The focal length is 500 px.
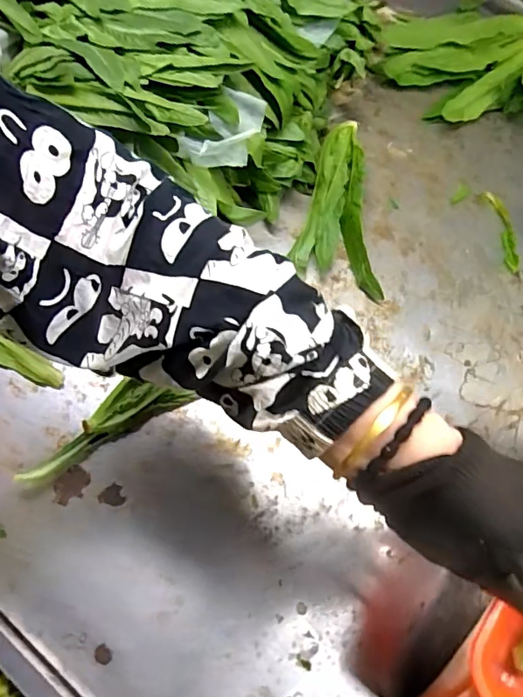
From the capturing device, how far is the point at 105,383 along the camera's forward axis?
0.505 metres

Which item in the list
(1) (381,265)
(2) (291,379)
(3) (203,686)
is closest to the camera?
(2) (291,379)

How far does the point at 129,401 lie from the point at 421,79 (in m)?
0.587

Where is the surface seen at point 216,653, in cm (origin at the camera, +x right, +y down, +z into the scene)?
(-4.0, 26.0, 43.0)

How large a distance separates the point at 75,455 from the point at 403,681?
35.0cm

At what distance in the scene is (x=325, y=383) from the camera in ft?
0.858

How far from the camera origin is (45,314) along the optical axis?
27.0 cm

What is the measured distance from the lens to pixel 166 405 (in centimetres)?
49.5

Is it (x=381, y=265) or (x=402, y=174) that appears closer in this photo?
(x=381, y=265)

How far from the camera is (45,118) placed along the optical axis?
23.9 cm

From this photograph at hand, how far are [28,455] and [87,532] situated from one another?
0.094 metres

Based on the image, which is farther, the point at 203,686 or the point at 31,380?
the point at 31,380

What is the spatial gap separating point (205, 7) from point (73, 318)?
1.365 ft

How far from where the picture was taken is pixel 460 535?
0.800 feet

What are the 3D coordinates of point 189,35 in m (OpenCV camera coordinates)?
(-0.076, -0.320, 0.505)

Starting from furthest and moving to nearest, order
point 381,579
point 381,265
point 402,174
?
point 402,174 → point 381,265 → point 381,579

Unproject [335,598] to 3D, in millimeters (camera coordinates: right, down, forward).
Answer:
(64, 223, 459)

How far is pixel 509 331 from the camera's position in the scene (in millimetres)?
574

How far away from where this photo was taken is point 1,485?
458 millimetres

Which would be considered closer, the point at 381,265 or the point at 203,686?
the point at 203,686

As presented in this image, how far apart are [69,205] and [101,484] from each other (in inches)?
11.77

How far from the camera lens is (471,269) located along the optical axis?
0.601 meters

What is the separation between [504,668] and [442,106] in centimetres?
63.1
